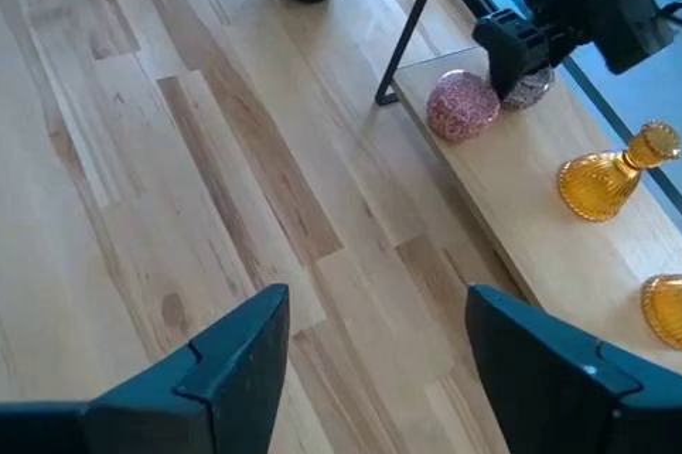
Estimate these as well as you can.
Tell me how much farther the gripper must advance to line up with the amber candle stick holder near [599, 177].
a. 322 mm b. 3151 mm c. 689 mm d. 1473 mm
a
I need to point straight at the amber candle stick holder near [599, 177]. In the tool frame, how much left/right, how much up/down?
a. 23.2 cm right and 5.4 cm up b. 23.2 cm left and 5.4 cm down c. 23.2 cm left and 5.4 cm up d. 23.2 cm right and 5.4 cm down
d
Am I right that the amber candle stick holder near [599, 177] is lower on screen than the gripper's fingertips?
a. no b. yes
a
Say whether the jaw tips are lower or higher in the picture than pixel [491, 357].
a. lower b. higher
b
